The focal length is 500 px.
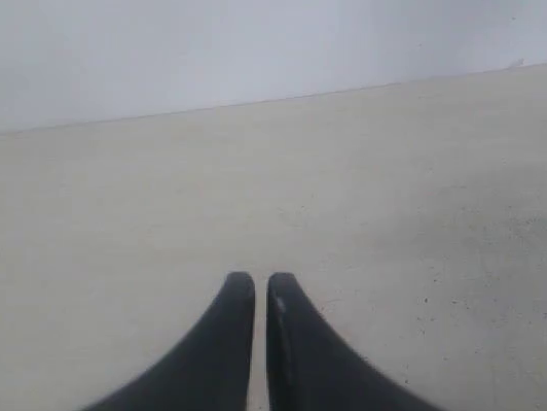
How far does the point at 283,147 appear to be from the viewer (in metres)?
0.488

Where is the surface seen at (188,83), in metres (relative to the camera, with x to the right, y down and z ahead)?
(-0.093, -0.133, 0.552)

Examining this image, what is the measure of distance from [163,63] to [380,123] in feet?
0.779

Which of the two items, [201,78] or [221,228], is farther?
[201,78]

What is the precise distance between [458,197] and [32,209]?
1.211 ft

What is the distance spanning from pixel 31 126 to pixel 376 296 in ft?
1.501

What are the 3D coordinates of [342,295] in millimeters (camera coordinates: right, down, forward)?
(44, 57, 325)

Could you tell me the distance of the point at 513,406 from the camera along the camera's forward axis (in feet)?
0.831

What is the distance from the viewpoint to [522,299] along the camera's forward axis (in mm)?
304

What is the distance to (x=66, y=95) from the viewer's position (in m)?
0.561

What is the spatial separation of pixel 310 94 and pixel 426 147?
16.0 centimetres

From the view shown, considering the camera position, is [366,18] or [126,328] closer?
[126,328]

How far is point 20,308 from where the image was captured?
14.15 inches

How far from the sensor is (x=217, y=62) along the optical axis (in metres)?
0.536

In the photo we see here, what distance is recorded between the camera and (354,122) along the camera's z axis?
0.512 m

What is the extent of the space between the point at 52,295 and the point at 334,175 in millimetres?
240

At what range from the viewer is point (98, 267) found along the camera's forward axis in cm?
38.4

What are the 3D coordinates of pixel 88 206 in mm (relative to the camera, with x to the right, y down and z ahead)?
(-166, 1, 455)

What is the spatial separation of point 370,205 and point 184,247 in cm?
14.8

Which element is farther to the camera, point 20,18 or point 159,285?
point 20,18

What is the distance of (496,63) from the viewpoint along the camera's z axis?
545 millimetres
